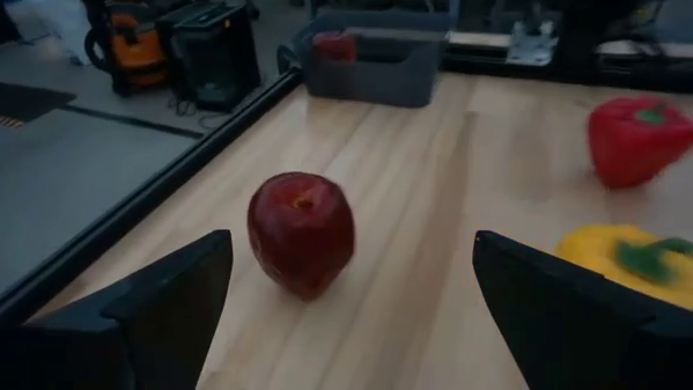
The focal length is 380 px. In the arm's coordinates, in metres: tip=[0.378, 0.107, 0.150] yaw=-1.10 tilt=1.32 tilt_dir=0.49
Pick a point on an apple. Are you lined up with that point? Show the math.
Apple: pixel (301, 216)
Where the gripper would land, going straight down: below the image
Gap right in the image ≈ -0.029 m
Gap up in the image ≈ 0.095 m
Image right, in the arm's axes = (cos(yaw), sin(yaw)) = (cos(-1.10), sin(-1.10)) = (0.454, -0.891)
Image up, in the arm's axes = (-sin(yaw), cos(yaw)) = (0.891, 0.454)
Move = gap right · image right + gap up · image up = -0.029 · (0.454, -0.891) + 0.095 · (0.891, 0.454) = (0.071, 0.069) m
Target = tip + move = (0.378, 0.107) + (0.071, 0.069) = (0.449, 0.176) m
Length of the move = √(0.071² + 0.069²) = 0.099 m
Lined up (within 0.02 m)? 0.099 ≥ 0.02, so no
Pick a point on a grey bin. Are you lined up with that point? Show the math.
Grey bin: pixel (388, 78)
Where the gripper would land, going straight down: below the image
Gap right in the image ≈ 0.060 m
Gap up in the image ≈ 0.376 m
Image right, in the arm's axes = (cos(yaw), sin(yaw)) = (cos(-1.10), sin(-1.10)) = (0.454, -0.891)
Image up, in the arm's axes = (-sin(yaw), cos(yaw)) = (0.891, 0.454)
Move = gap right · image right + gap up · image up = 0.060 · (0.454, -0.891) + 0.376 · (0.891, 0.454) = (0.362, 0.117) m
Target = tip + move = (0.378, 0.107) + (0.362, 0.117) = (0.740, 0.224) m
Length of the move = √(0.362² + 0.117²) = 0.380 m
Lined up (within 0.02 m)? 0.380 ≥ 0.02, so no
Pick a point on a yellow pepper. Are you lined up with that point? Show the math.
Yellow pepper: pixel (642, 262)
Where the gripper would land, going straight down: below the image
Gap right in the image ≈ 0.142 m
Gap up in the image ≈ 0.051 m
Image right, in the arm's axes = (cos(yaw), sin(yaw)) = (cos(-1.10), sin(-1.10)) = (0.454, -0.891)
Image up, in the arm's axes = (-sin(yaw), cos(yaw)) = (0.891, 0.454)
Move = gap right · image right + gap up · image up = 0.142 · (0.454, -0.891) + 0.051 · (0.891, 0.454) = (0.110, -0.103) m
Target = tip + move = (0.378, 0.107) + (0.110, -0.103) = (0.488, 0.004) m
Length of the move = √(0.110² + (-0.103)²) = 0.151 m
Lined up (within 0.02 m)? 0.151 ≥ 0.02, so no
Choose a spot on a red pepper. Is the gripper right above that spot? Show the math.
Red pepper: pixel (640, 129)
Where the gripper would land, going straight down: below the image
Gap right in the image ≈ 0.234 m
Gap up in the image ≈ 0.188 m
Image right, in the arm's axes = (cos(yaw), sin(yaw)) = (cos(-1.10), sin(-1.10)) = (0.454, -0.891)
Image up, in the arm's axes = (-sin(yaw), cos(yaw)) = (0.891, 0.454)
Move = gap right · image right + gap up · image up = 0.234 · (0.454, -0.891) + 0.188 · (0.891, 0.454) = (0.274, -0.123) m
Target = tip + move = (0.378, 0.107) + (0.274, -0.123) = (0.652, -0.016) m
Length of the move = √(0.274² + (-0.123)²) = 0.300 m
Lined up (within 0.02 m)? 0.300 ≥ 0.02, so no
